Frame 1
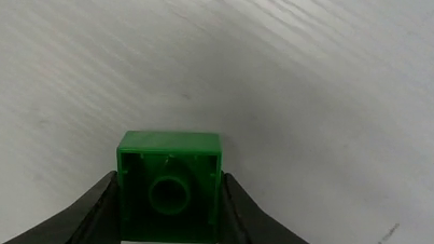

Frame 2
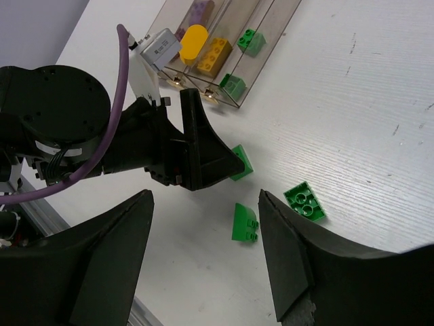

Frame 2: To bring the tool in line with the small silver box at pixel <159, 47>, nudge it left.
